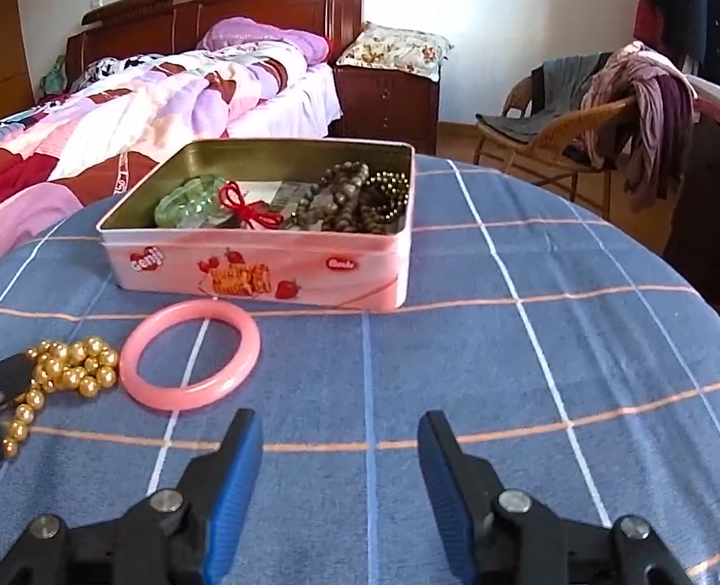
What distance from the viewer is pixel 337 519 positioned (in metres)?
0.14

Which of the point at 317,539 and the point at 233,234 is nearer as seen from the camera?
the point at 317,539

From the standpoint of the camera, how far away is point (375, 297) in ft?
0.76

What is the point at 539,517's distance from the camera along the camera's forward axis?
0.222ft

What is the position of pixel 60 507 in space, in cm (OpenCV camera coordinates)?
(-12.9, 9.3, 13.1)

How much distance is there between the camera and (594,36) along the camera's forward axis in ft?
6.02

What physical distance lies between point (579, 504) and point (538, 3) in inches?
100.65

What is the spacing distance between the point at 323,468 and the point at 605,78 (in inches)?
46.01

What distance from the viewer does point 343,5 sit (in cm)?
183.7

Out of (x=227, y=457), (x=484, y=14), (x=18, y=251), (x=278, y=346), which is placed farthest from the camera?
(x=484, y=14)

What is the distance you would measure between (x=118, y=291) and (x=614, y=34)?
2726 mm

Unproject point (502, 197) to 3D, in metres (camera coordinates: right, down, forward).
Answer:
(0.122, -0.082, 0.341)

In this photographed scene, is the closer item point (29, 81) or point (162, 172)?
point (162, 172)

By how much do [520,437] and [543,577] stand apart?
4.89 inches

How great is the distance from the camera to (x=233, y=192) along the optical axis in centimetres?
29.3

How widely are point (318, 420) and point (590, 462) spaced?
123mm

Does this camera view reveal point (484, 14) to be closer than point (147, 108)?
No

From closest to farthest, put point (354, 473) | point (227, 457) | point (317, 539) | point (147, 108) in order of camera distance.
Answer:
point (227, 457), point (317, 539), point (354, 473), point (147, 108)

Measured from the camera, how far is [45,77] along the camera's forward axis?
212.3 centimetres

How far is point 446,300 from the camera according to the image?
0.24m

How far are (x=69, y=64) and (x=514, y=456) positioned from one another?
325.9cm

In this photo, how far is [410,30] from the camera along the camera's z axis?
1.92m

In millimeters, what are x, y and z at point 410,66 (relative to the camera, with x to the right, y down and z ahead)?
(256, -1092, 1825)
